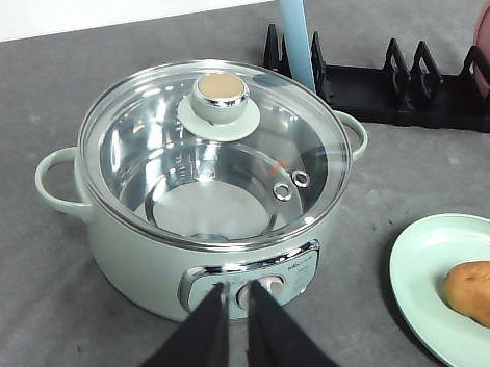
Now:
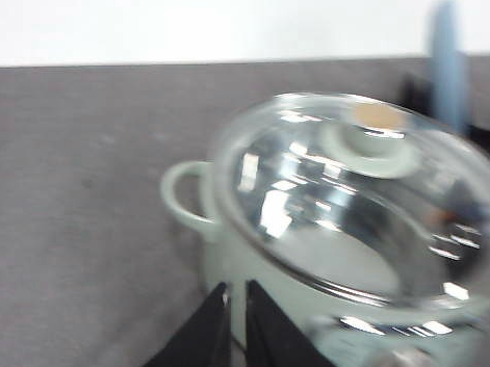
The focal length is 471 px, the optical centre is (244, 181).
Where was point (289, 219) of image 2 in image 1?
[164, 183]
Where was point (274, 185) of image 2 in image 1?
[142, 157]
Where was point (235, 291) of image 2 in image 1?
[120, 260]
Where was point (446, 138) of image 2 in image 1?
[291, 90]
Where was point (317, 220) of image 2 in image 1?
[193, 176]
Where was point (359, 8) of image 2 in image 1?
out of view
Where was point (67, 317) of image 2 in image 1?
out of view
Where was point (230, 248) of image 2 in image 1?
[103, 225]
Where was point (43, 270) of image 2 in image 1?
out of view
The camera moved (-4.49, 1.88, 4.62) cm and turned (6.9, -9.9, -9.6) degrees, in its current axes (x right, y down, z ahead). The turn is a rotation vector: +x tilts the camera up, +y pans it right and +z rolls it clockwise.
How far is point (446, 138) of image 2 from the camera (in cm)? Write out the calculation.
In image 1: (291, 90)
Lens distortion: small
Without the rotation = (291, 90) rotated by (-6.9, 9.9, 9.6) degrees = (384, 162)
Shift in x = 384 - 446 = -62 px
Pixels from centre = 384 - 244 = 140 px
Depth = (focal length * move right - pixels from centre * move ahead) / shift = (471 * (-4.49) - 140 * 4.62) / (-62) = (-2114.79 - 646.8) / (-62) = -2761.59 / (-62) = 44.5 cm
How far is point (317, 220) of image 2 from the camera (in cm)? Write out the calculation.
In image 1: (193, 176)
Lens distortion: small
Without the rotation = (193, 176) rotated by (-6.9, 9.9, 9.6) degrees = (271, 231)
Shift in x = 271 - 317 = -46 px
Pixels from centre = 271 - 244 = 27 px
Depth = (focal length * move right - pixels from centre * move ahead) / shift = (471 * (-4.49) - 27 * 4.62) / (-46) = (-2114.79 - 124.74) / (-46) = -2239.53 / (-46) = 48.7 cm
